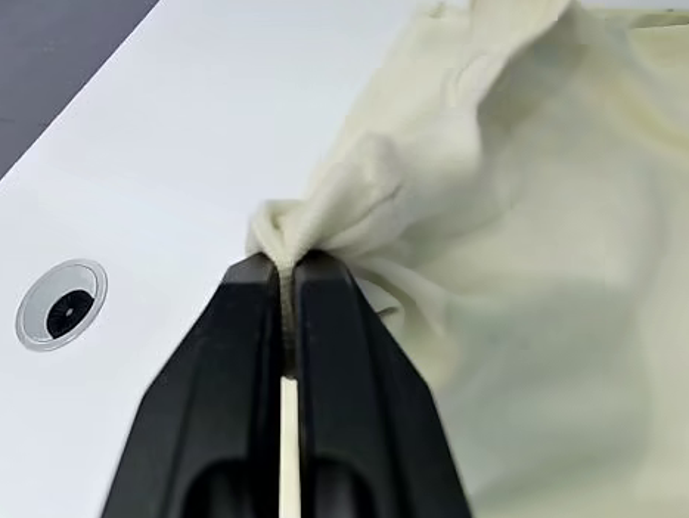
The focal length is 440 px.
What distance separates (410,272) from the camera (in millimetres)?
113

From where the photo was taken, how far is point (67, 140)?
0.40 metres

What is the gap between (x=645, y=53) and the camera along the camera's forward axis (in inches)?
9.49

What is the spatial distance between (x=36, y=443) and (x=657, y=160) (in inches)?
13.69

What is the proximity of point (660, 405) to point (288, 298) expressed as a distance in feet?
0.54

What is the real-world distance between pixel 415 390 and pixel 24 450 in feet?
0.89

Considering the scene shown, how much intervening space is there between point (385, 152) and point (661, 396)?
0.15 meters

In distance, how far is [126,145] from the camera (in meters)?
0.37

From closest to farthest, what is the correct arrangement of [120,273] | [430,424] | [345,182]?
[430,424]
[345,182]
[120,273]

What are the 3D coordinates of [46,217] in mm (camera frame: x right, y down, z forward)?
(-236, -33, 343)

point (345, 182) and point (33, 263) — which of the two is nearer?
point (345, 182)

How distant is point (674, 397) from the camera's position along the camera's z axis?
0.17 meters

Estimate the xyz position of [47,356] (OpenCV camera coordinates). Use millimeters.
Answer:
(-185, 61, 271)

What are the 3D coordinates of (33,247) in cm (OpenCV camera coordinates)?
(-23.6, -0.9, 32.9)

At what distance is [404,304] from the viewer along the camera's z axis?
0.11 m

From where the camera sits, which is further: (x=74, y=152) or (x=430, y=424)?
(x=74, y=152)

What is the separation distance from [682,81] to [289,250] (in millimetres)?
251

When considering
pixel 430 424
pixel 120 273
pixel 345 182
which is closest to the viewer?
pixel 430 424

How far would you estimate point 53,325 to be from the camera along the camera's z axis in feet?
0.93

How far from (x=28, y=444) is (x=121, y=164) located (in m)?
0.21

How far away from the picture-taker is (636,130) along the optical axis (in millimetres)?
217

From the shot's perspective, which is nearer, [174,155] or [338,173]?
[338,173]

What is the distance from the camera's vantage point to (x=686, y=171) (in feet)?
0.69
